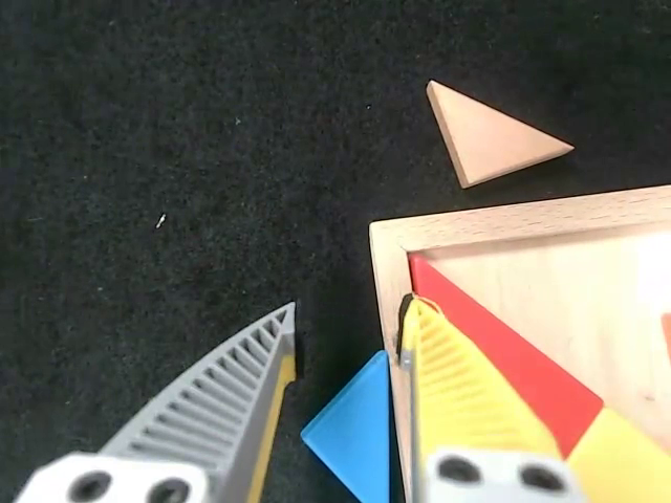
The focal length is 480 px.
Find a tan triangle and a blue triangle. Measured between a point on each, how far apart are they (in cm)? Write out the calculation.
Tan triangle: at (490, 146), depth ≈ 14.8 cm
Blue triangle: at (348, 434), depth ≈ 13.3 cm
Offset across the image ≈ 9.4 cm
Depth offset = 14.8 - 13.3 = 1.5 cm
Distance = sqrt(offset across the image^2 + depth offset^2) = sqrt(9.4^2 + 1.5^2) = 9.5 cm
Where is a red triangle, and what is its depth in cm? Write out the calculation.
Position in the image: (558, 397)
Edges: (447, 278), (584, 430)
Size in pixels = sqrt((584 - 447)^2 + (430 - 278)^2) = 205 px
Physical size ≈ 5.6 cm
Distance = focal length * physical size / size in pixels = 480 * 5.6 / 205 = 13.1 cm
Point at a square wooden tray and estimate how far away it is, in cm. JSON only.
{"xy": [574, 269], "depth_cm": 14.6}
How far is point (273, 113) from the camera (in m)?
0.156
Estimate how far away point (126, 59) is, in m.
0.158
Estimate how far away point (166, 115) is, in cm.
15.5
